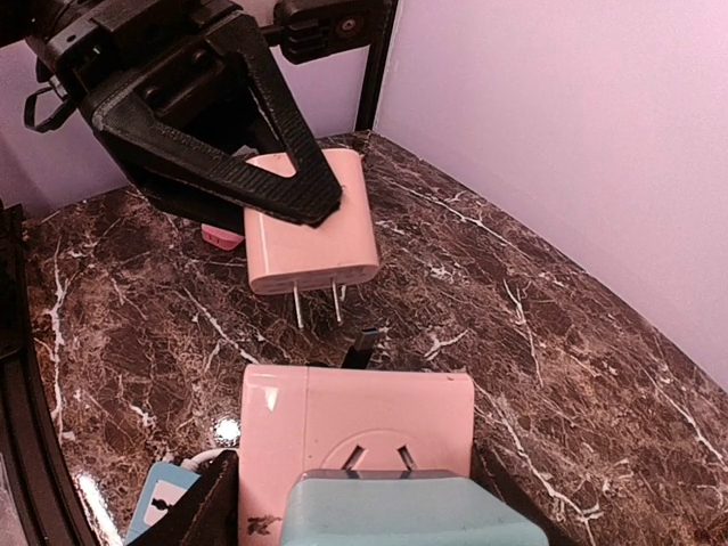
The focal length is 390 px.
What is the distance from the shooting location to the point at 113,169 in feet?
1.720

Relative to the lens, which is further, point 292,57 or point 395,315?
point 395,315

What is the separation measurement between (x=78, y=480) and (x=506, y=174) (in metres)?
0.739

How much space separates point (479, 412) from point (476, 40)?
24.11 inches

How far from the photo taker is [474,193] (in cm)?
68.4

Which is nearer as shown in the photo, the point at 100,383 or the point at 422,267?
the point at 100,383

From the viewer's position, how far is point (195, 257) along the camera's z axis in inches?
17.03

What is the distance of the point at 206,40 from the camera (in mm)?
108

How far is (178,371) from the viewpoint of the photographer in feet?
1.048

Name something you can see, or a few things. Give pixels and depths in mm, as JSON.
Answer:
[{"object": "socket cube", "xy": [354, 421], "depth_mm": 88}, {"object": "pink plug", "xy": [315, 252], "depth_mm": 117}, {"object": "teal plug", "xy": [410, 513], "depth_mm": 59}]

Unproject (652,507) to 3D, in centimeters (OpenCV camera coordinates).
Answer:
(30.2, 24.3, 27.8)

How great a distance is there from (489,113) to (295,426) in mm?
686

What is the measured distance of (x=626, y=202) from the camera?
51.1cm

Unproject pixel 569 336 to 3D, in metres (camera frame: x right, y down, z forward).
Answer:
(0.262, 0.081, 0.448)

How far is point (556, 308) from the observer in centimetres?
48.3

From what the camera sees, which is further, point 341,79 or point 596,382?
point 341,79

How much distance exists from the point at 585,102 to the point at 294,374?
0.626 m

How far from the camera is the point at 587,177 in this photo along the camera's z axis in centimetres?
54.9
